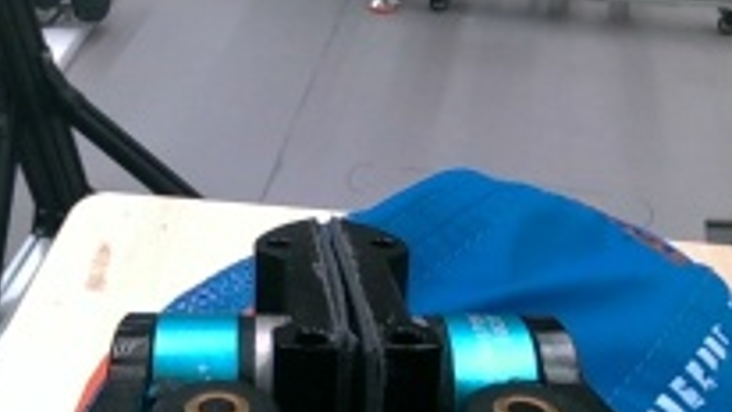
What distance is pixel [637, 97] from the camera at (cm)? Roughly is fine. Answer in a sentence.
Seen from the camera, pixel [637, 97] lies at a depth of 171 cm.
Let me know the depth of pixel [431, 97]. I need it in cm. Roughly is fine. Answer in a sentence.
Measured from the camera, pixel [431, 97] is 170 cm away.
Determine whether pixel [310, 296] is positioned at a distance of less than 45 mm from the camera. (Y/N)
N.
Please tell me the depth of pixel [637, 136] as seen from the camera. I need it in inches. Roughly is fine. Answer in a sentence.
From the lens, pixel [637, 136] is about 63 in away.
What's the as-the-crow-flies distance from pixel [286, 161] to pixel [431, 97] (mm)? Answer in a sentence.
The real-world distance between pixel [286, 161] and pixel [431, 97] is approximately 365 mm.
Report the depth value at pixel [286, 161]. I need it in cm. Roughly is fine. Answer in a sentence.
The distance from the camera to pixel [286, 161] is 153 cm.
